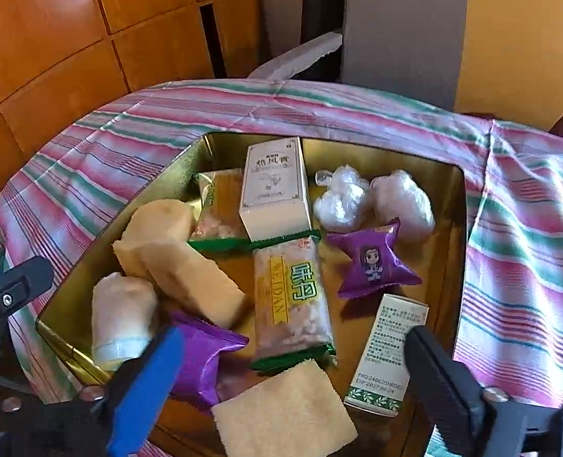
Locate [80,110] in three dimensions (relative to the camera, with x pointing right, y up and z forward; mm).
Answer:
(-569, 337, 714)

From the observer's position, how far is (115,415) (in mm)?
61

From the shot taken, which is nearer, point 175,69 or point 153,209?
point 153,209

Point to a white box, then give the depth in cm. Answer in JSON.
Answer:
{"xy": [275, 189], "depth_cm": 24.6}

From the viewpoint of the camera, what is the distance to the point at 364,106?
1.414ft

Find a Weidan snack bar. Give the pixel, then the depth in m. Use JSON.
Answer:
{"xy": [290, 303], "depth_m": 0.201}

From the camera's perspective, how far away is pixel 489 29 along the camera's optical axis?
1.925ft

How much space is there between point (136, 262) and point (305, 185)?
150 mm

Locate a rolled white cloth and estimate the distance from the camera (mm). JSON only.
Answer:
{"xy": [123, 318], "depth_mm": 194}

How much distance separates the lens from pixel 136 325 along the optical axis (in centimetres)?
19.5

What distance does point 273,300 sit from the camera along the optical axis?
207 millimetres

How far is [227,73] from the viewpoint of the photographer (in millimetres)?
1134

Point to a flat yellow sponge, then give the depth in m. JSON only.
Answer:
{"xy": [285, 426], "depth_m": 0.134}

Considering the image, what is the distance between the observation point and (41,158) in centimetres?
55.2

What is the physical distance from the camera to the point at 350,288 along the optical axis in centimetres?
20.4

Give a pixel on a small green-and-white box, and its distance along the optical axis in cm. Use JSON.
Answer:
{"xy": [385, 354], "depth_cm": 15.6}

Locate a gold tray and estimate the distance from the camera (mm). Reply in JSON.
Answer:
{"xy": [192, 169], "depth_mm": 335}

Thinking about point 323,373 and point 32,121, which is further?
point 32,121

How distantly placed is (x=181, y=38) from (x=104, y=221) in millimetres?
878

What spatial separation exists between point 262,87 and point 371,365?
1.631 ft

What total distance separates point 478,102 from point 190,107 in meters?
0.761

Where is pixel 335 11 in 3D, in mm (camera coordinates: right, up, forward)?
(174, 740, 875)

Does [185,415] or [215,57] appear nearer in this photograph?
[185,415]
